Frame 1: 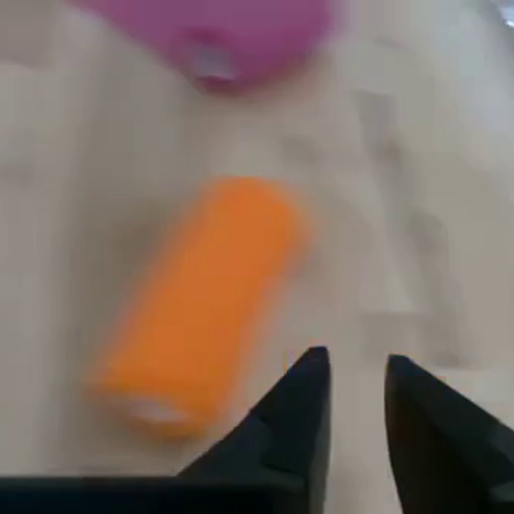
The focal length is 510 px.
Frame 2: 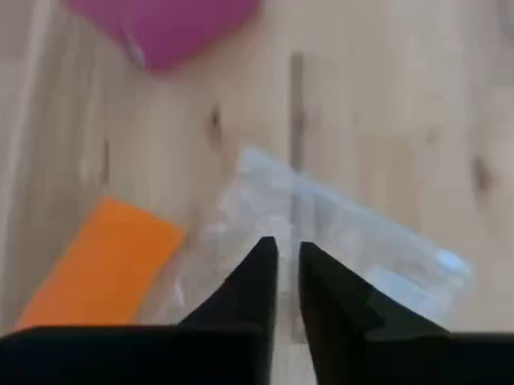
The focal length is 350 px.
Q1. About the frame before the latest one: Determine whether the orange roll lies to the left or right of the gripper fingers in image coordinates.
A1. Left

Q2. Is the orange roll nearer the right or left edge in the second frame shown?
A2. Left

